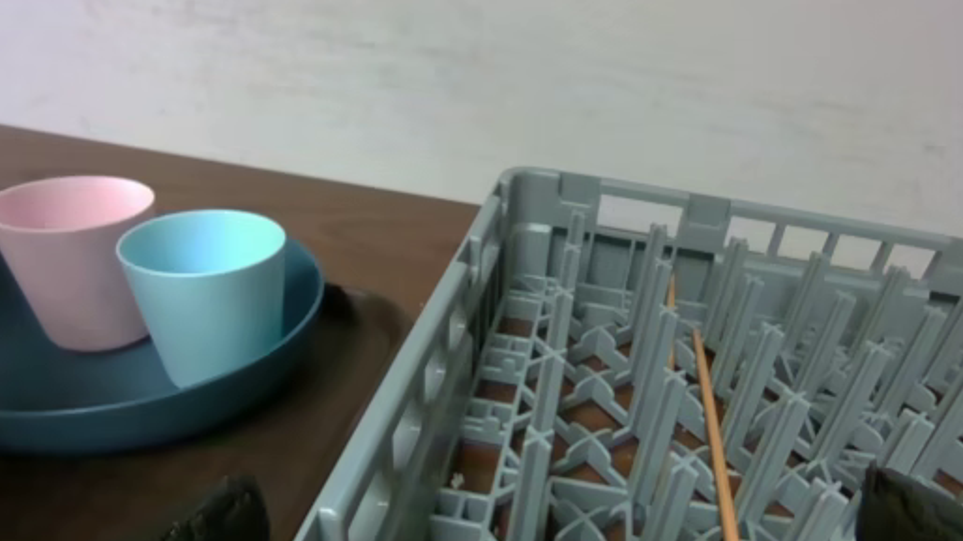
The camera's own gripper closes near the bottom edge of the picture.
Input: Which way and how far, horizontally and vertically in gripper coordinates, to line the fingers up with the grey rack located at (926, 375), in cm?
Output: right: 26.6 centimeters; down: 15.5 centimeters
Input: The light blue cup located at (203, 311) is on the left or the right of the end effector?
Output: left
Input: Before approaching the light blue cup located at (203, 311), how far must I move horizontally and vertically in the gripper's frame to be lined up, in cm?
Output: left: 16.6 centimeters; down: 5.3 centimeters
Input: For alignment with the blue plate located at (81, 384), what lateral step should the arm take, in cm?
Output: left: 25.4 centimeters
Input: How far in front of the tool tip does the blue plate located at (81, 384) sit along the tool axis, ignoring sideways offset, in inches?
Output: 8.0 inches
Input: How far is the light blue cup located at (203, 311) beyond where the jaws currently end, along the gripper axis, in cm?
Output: 18.7 centimeters
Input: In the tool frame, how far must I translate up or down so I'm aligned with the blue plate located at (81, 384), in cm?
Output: down: 10.5 centimeters
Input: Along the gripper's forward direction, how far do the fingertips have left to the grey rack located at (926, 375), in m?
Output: 0.299 meters
